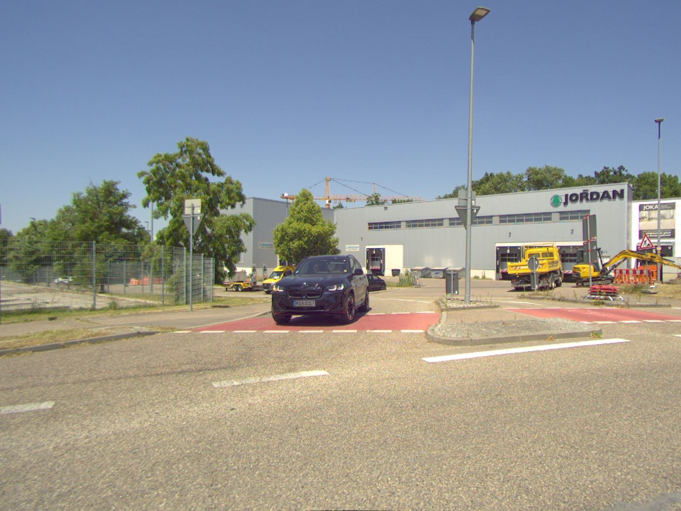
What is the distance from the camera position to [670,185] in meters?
76.8

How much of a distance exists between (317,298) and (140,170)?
18696mm

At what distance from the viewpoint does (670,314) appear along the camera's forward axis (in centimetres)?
1036

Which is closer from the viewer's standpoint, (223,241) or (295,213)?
(223,241)

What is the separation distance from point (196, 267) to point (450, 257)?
45.9 metres

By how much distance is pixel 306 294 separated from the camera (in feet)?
31.7

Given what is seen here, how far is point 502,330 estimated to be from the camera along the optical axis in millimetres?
7359

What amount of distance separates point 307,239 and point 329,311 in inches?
1039

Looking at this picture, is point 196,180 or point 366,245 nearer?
point 196,180

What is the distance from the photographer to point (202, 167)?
2671 cm

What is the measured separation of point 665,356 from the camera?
19.8ft

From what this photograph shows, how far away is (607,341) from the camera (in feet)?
22.9

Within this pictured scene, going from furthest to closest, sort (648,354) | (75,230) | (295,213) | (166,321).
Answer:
(295,213) → (75,230) → (166,321) → (648,354)

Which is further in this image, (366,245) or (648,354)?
(366,245)

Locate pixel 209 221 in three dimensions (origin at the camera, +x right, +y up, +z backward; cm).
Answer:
(-763, 189, -2477)

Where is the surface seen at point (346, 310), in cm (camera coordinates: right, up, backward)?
(14, -126, -1000)

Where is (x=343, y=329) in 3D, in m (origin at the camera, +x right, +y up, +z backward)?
(0.07, -1.41, -8.29)

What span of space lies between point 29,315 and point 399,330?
8936mm

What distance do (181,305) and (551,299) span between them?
12349 millimetres

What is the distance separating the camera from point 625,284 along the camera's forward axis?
2162cm

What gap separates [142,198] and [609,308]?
23919mm

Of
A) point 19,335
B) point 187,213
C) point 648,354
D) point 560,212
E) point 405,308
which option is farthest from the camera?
point 560,212

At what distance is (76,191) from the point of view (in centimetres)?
3312
